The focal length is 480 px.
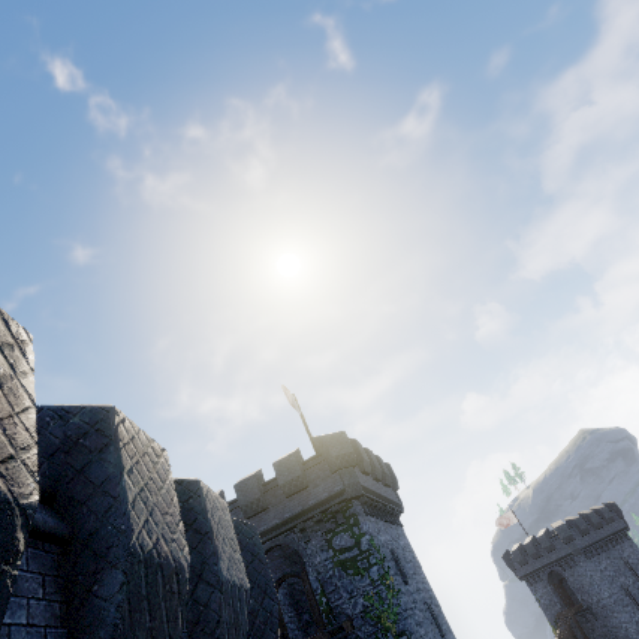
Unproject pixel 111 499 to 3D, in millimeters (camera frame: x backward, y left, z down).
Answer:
(-3761, 1642, 1378)

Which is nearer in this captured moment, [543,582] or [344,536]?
[344,536]

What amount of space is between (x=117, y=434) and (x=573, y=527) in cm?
7047

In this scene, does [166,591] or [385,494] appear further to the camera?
[385,494]

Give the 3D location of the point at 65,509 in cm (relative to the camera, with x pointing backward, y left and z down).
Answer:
(-375, 201, 147)

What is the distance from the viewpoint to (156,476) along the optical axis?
4.65m

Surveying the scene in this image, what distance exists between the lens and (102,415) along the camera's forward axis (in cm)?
413

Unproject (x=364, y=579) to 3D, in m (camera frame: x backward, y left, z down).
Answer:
(-24.00, -1.85, 11.85)

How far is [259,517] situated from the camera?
26249 mm

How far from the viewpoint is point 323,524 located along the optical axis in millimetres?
25407

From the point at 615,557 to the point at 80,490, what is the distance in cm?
7383

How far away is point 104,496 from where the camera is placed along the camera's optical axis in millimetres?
3779

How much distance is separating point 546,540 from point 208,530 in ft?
222

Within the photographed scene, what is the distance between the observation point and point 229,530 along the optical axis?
6.93m

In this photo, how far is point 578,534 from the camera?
2457 inches

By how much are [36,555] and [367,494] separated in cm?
2492

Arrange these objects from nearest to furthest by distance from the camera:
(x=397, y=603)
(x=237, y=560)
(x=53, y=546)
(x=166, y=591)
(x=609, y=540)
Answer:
(x=53, y=546), (x=166, y=591), (x=237, y=560), (x=397, y=603), (x=609, y=540)

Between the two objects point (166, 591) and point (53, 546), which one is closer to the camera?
point (53, 546)

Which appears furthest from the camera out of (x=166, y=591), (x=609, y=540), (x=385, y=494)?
(x=609, y=540)

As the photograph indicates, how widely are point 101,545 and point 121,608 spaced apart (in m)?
0.44

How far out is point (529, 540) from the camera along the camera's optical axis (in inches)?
2580

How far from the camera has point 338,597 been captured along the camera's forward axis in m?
24.1

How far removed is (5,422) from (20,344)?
620 mm
